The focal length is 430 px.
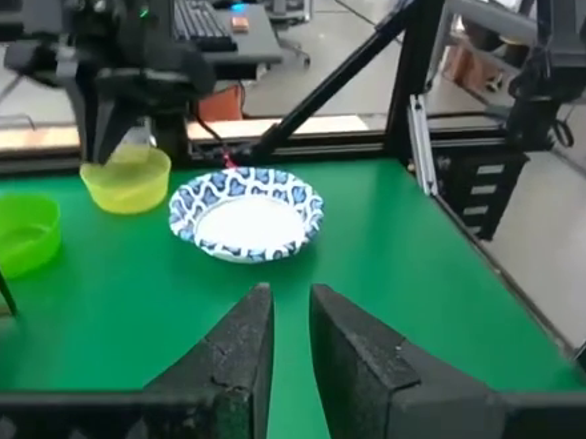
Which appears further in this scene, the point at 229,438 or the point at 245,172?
the point at 245,172

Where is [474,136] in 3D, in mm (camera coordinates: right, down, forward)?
(311, -144, 778)

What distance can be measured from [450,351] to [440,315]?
4.5 centimetres

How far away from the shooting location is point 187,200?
20.77 inches

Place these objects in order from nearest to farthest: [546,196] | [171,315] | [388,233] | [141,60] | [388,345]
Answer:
[388,345] → [141,60] → [171,315] → [388,233] → [546,196]

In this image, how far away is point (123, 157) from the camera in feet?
2.01

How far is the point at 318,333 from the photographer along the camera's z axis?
0.10m

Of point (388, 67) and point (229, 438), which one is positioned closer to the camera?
point (229, 438)

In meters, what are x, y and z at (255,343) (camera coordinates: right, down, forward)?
(-0.007, 0.021, 0.072)

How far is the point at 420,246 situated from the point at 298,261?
0.15 metres

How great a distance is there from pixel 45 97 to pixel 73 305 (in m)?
3.12

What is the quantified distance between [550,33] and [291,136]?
41.0 centimetres

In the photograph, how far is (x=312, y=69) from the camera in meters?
3.59

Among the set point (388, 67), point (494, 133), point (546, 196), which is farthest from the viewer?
point (388, 67)

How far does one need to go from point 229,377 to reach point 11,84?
3.76 metres

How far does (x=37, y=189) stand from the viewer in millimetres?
581

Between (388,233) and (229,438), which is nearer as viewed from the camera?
(229,438)

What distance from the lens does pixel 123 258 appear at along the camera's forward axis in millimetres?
480

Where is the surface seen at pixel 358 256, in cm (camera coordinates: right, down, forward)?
(7.6, 4.3, 51.7)

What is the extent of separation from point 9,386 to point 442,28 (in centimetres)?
67.6

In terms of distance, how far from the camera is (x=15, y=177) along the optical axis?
599 millimetres

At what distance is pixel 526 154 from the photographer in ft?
2.59

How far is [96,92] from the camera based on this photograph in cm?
36.2
